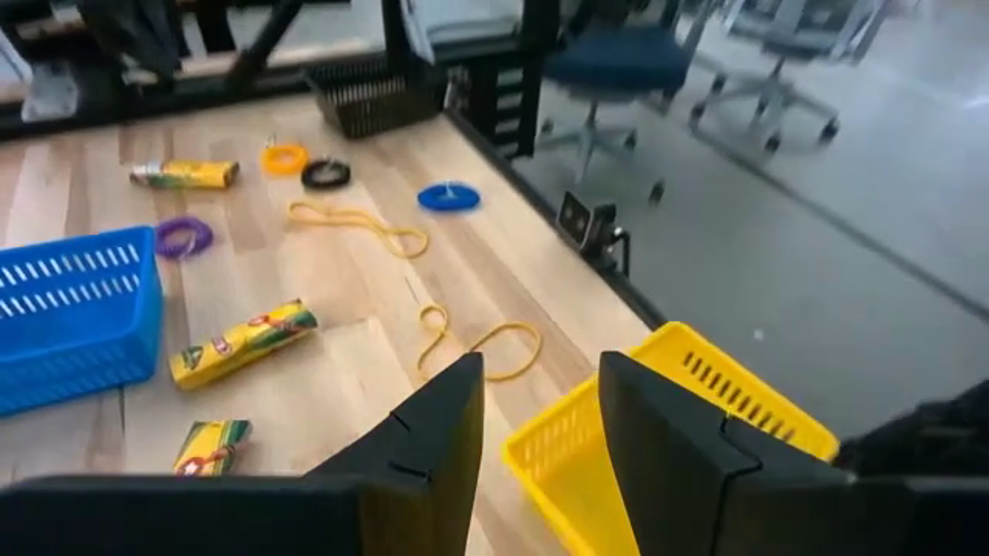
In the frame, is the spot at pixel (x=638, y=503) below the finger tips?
yes

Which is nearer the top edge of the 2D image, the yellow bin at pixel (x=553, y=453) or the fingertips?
the fingertips

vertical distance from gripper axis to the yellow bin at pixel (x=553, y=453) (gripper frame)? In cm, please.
down: 13.9 centimeters

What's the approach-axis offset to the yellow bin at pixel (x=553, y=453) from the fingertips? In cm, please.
14.6 centimeters

